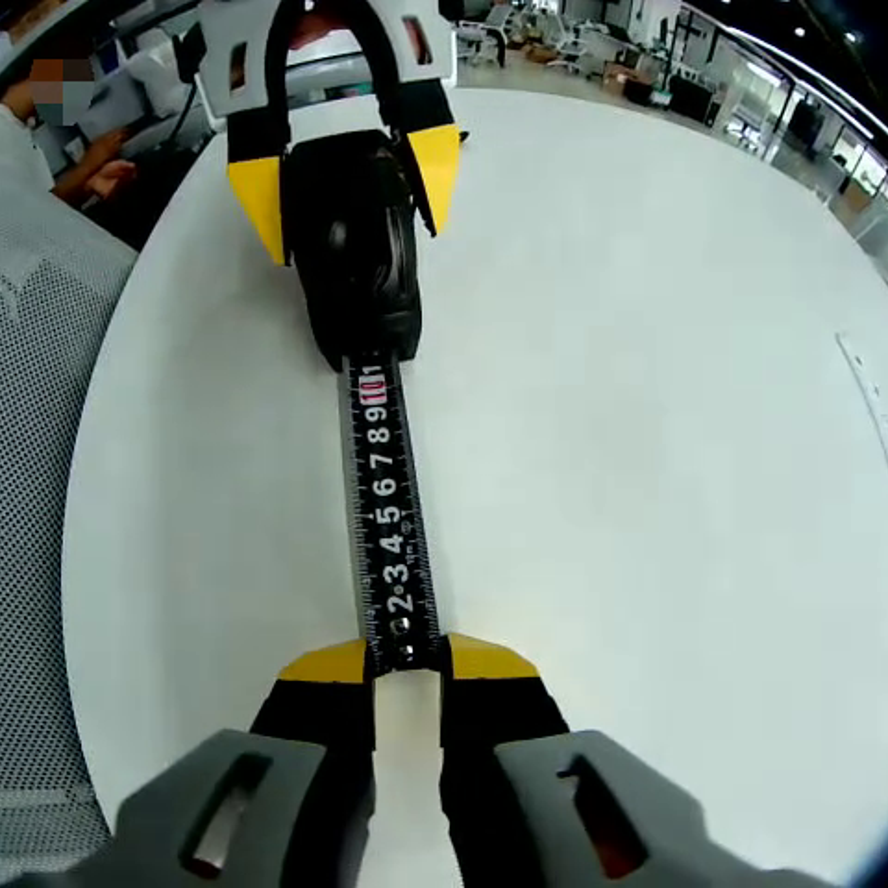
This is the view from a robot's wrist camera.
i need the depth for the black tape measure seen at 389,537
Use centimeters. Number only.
12.8

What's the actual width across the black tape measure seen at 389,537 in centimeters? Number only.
2.4

